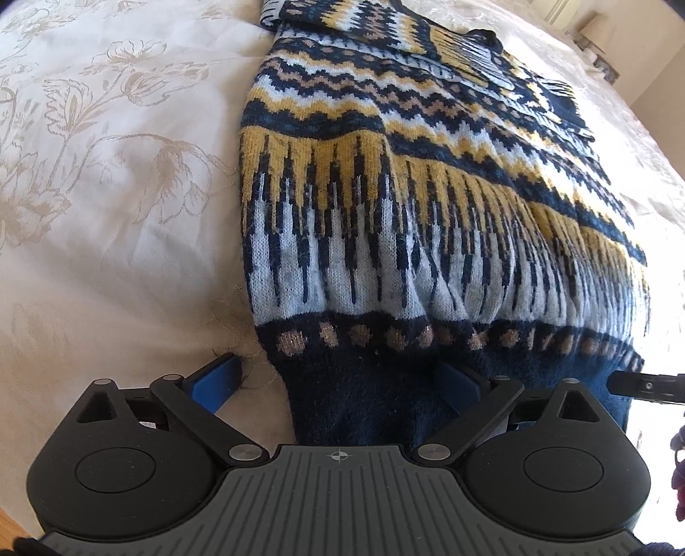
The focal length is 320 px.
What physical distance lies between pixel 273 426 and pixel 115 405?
6.7cm

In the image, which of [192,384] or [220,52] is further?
[220,52]

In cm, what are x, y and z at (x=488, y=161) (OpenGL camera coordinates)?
(9.9, 8.1, -18.2)

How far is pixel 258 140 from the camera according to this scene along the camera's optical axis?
0.13 metres

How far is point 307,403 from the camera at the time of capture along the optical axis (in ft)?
0.39

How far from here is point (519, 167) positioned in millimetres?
195

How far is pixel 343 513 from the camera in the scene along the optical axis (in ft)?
0.15

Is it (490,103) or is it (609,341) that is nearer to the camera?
(609,341)

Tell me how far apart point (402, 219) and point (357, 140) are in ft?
0.16

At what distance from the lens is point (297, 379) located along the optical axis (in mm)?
120

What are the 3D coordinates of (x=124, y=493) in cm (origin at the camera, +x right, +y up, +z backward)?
(-4.1, -4.0, -4.1)

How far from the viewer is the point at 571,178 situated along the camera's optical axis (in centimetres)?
21.1

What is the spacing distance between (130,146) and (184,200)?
51 mm

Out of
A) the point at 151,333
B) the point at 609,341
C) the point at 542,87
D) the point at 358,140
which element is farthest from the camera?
the point at 542,87

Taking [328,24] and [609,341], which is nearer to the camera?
[609,341]

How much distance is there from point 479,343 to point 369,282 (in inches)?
2.50

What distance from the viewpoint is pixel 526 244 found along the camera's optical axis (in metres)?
0.16

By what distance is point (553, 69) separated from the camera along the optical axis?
1.493 ft

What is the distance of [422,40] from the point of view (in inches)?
9.81

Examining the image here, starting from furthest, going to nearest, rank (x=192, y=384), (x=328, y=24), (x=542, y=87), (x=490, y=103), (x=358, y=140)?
(x=542, y=87)
(x=490, y=103)
(x=328, y=24)
(x=358, y=140)
(x=192, y=384)

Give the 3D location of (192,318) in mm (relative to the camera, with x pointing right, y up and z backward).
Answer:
(-61, -14, -122)

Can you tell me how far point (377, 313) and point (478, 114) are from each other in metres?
0.20

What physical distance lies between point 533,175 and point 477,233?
10.4 cm
